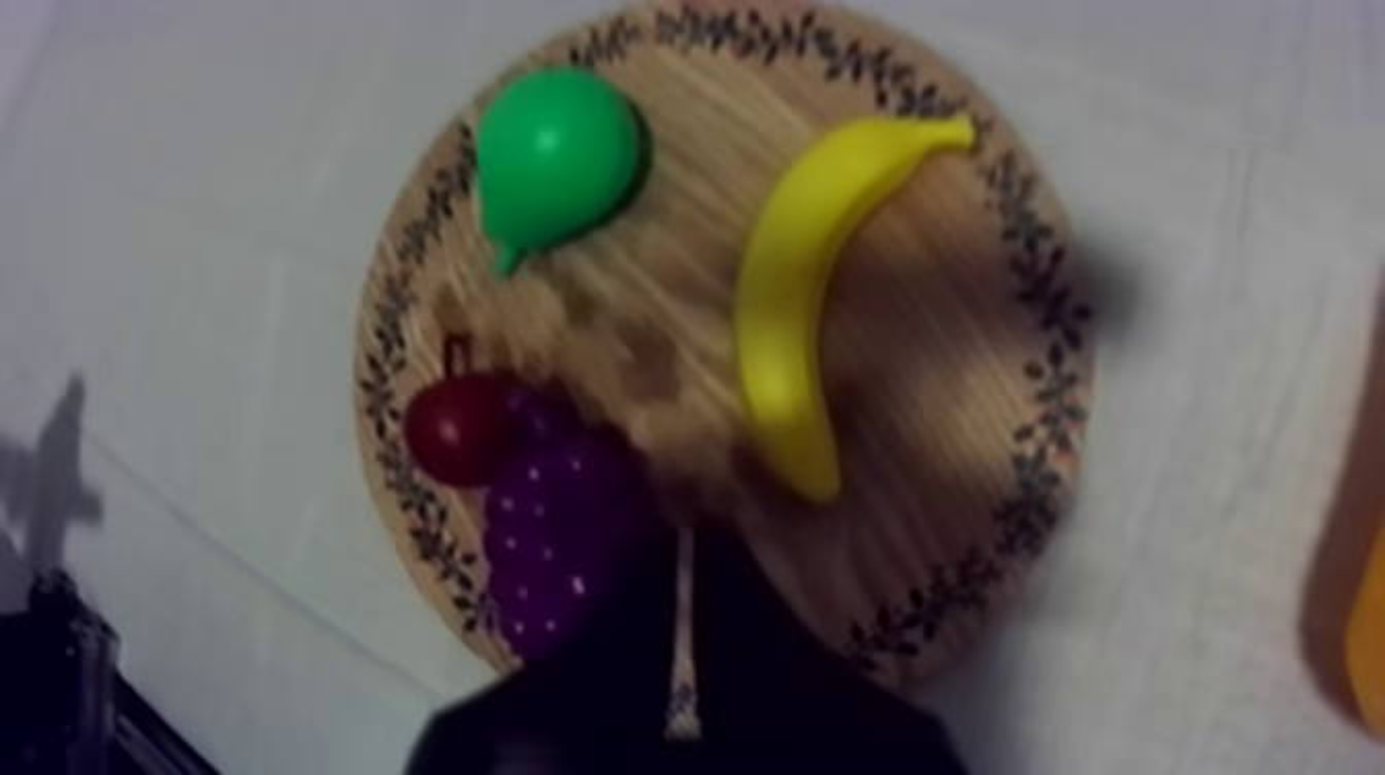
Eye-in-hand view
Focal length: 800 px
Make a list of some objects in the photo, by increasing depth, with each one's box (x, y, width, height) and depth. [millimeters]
- yellow banana: [734, 117, 241, 386]; 265 mm
- purple grape bunch: [484, 383, 173, 277]; 270 mm
- green toy pear: [478, 66, 169, 210]; 275 mm
- round wooden board: [354, 2, 736, 688]; 277 mm
- red cherry: [402, 342, 117, 144]; 286 mm

